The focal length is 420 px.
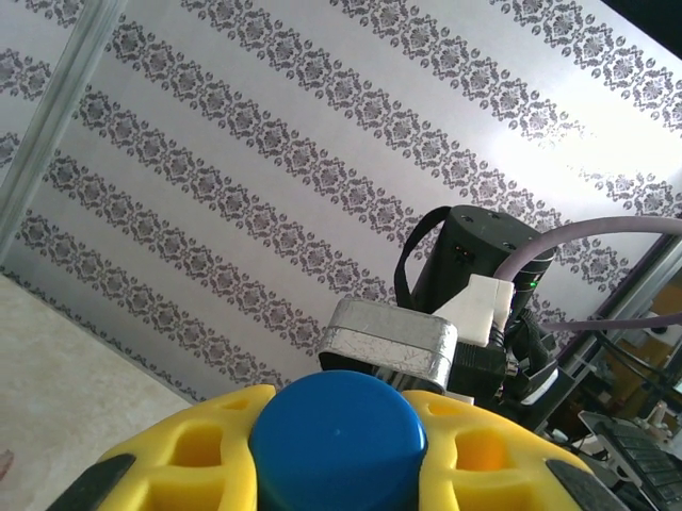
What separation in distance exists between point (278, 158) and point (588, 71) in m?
0.524

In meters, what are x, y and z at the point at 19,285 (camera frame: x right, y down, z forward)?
(-0.624, 0.053, 0.823)

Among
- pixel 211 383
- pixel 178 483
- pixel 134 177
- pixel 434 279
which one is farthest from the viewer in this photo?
pixel 211 383

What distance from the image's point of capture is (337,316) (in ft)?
0.474

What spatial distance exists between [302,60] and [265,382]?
59.2 centimetres

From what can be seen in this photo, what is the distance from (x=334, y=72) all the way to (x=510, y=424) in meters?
0.709

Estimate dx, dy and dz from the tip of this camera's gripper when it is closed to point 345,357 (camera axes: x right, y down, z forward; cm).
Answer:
(0.3, -0.2, 4.2)

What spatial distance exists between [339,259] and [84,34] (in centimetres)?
57.8

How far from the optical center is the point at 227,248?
0.774 metres

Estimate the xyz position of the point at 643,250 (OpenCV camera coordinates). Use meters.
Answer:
(0.531, -0.014, 0.712)

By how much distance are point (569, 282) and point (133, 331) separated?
0.822 metres

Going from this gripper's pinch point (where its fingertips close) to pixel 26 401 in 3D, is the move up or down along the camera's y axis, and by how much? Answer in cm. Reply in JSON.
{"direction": "down", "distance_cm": 16.2}

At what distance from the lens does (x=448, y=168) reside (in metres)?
0.711

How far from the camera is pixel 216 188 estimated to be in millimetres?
754

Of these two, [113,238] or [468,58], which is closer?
[468,58]

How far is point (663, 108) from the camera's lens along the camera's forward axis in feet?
2.187

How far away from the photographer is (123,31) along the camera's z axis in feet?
2.342

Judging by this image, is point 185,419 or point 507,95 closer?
point 185,419

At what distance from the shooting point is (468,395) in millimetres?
141

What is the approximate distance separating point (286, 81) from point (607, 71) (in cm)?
52.0

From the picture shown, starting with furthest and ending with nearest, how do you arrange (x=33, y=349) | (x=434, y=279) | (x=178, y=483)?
1. (x=33, y=349)
2. (x=434, y=279)
3. (x=178, y=483)

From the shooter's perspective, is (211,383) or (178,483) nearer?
(178,483)

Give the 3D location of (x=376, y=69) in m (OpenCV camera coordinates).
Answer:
(0.071, -0.313, 0.689)

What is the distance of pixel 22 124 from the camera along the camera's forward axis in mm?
718

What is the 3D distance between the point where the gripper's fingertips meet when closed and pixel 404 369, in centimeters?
4.0

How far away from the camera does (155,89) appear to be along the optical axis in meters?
0.729

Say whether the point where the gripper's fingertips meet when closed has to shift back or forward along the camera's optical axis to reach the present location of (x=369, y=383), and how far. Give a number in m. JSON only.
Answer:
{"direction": "back", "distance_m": 0.019}
